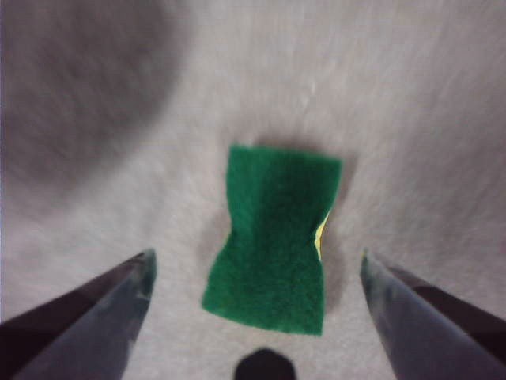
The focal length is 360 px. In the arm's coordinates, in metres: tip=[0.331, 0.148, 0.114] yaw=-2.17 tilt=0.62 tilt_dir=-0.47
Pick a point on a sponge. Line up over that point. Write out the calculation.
Sponge: pixel (273, 238)
Spot straight below the gripper: (268, 264)
Error right in the picture ~ 0.003 m
Error up in the picture ~ 0.014 m
Picture right, in the arm's axes = (cos(yaw), sin(yaw)) = (cos(-2.17), sin(-2.17)) = (-0.564, -0.826)
Picture up, in the arm's axes = (-sin(yaw), cos(yaw)) = (0.826, -0.564)
Move = error right * picture right + error up * picture up = 0.003 * (-0.564, -0.826) + 0.014 * (0.826, -0.564) = (0.010, -0.010) m
Goal = tip + move = (0.331, 0.148) + (0.010, -0.010) = (0.341, 0.138) m
Length of the move = sqrt(0.010**2 + (-0.010)**2) = 0.014 m
Lined up before moving (within 0.02 m)? 0.014 < 0.02, so yes
